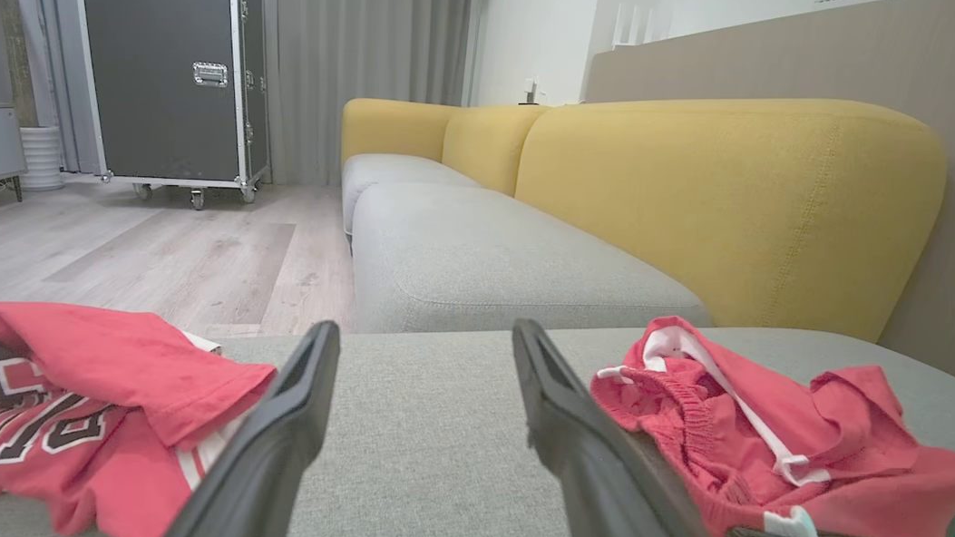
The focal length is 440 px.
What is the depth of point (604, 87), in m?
1.659
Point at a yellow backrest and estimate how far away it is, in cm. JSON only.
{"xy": [771, 196], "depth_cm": 69.1}
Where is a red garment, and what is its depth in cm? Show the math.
Position in the image: (73, 398)
Opposite edges: (63, 533), (109, 310)
Apparent size = sqrt((109 - 63)^2 + (533 - 310)^2) = 228 px
Physical size ≈ 11.9 cm
Depth = focal length * physical size / apparent size = 440 * 11.9 / 228 = 23.0 cm
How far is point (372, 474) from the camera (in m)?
0.252
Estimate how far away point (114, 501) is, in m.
0.174
